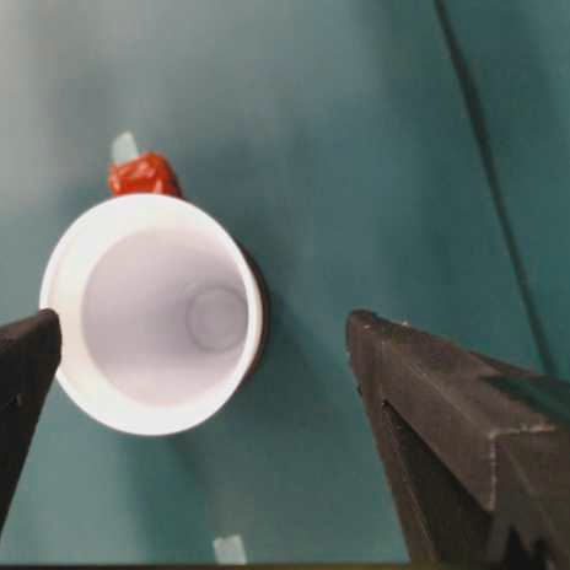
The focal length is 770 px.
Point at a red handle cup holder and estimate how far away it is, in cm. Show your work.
Position in the image: (256, 307)
Edge pixels: (92, 417), (206, 212)
Size in the image = sqrt((206 - 92)^2 + (417 - 212)^2) = 235 px
Physical size ≈ 7.9 cm
Depth = focal length * physical size / size in the image = 770 * 7.9 / 235 = 25.9 cm
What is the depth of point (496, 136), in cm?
33.1
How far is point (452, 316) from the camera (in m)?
0.331
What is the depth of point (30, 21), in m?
0.348
